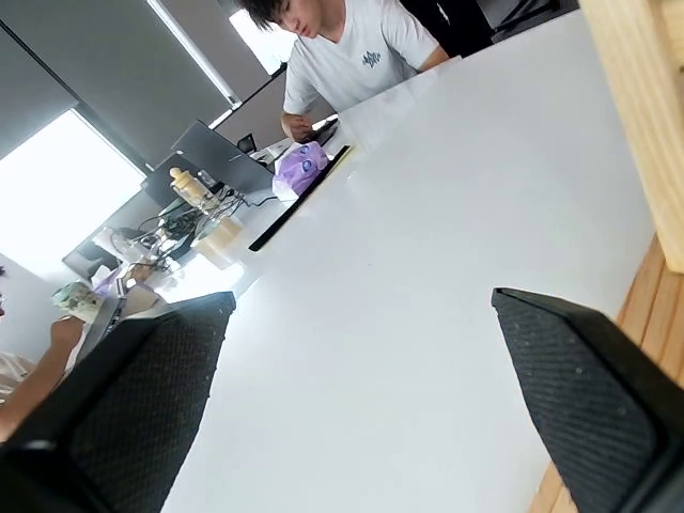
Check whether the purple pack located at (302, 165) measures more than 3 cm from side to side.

yes

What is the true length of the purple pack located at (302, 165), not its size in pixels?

13.8 cm

